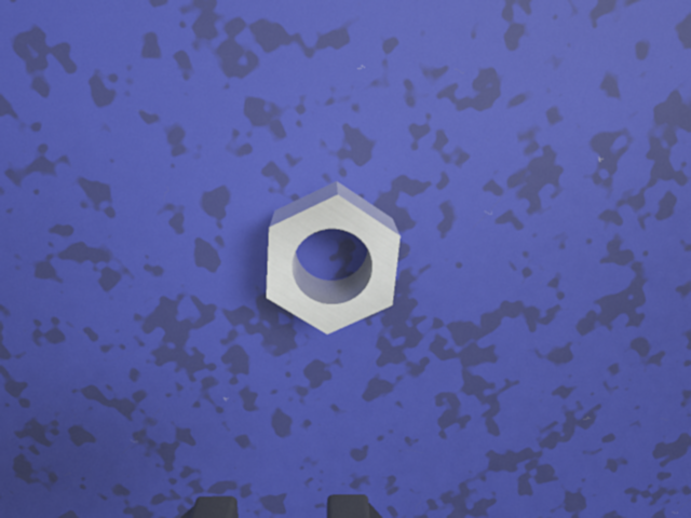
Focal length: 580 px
The camera sees the nut seen at (342, 294) at a depth of 18.4 cm.
Comparing how far the point at (455, 190) and the point at (487, 505) are from the camera, the nearer is the point at (455, 190).
The depth at the point at (532, 332) is 20.6 cm.
The estimated distance from the point at (532, 332) to the nut seen at (342, 294) is 7.2 cm.
The point at (424, 187) appears at a camera distance of 18.7 cm.
